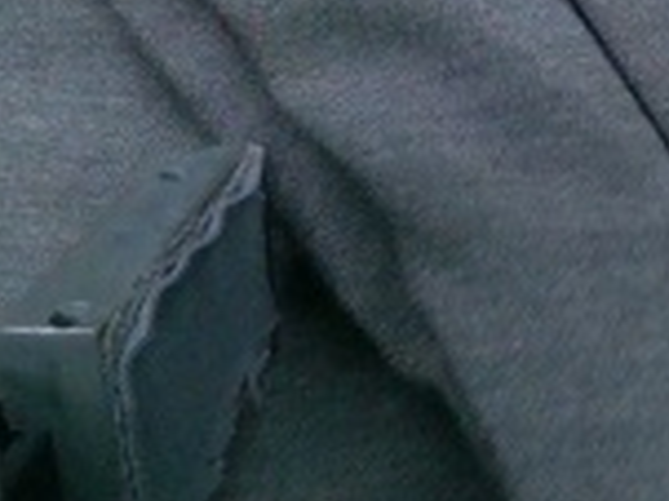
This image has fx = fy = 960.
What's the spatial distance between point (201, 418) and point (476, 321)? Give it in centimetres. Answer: 3.2 cm.
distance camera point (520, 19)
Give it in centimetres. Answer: 12.0 cm.
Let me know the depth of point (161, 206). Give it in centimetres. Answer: 9.2 cm.
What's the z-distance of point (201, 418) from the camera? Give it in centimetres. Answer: 8.9 cm.
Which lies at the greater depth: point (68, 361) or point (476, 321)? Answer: Point (476, 321).
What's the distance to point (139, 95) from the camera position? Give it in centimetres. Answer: 14.5 cm.
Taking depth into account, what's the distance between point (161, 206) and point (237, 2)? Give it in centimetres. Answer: 4.8 cm.
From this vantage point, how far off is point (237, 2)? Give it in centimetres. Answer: 13.0 cm.
